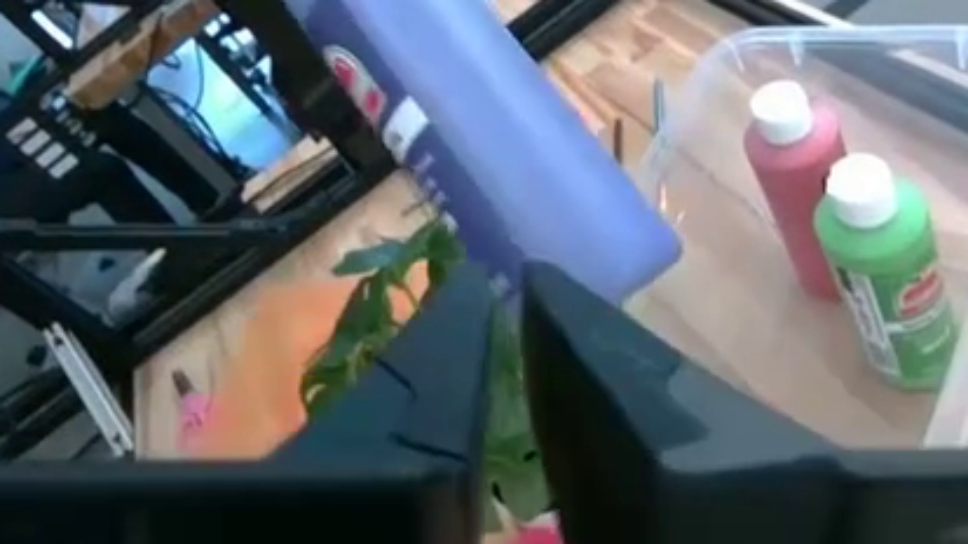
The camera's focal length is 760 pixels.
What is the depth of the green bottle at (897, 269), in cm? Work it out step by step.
Physical span ≈ 4.8 cm
Endpoints: (842, 293), (939, 252)
Span in pixels = sqrt((939 - 842)^2 + (293 - 252)^2) = 105 px
Distance = focal length * physical span / span in pixels = 760 * 4.8 / 105 = 34.7 cm
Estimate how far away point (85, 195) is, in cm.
191.7
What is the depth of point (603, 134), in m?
0.708
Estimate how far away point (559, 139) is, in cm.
20.0
